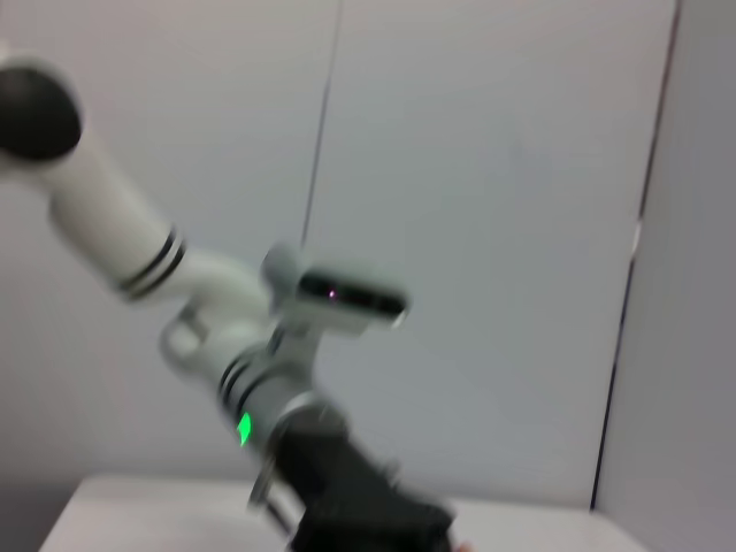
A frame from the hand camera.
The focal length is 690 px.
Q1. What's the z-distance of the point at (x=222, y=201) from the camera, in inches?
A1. approx. 31.8 inches

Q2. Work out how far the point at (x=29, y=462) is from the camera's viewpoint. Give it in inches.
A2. approx. 31.1 inches

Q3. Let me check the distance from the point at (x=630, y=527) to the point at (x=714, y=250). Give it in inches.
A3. approx. 13.9 inches

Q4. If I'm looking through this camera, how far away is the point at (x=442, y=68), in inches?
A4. approx. 33.1 inches

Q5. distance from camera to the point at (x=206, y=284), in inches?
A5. approx. 21.6 inches

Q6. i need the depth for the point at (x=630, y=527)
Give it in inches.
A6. approx. 34.2 inches

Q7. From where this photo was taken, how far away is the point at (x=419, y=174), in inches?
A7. approx. 33.5 inches

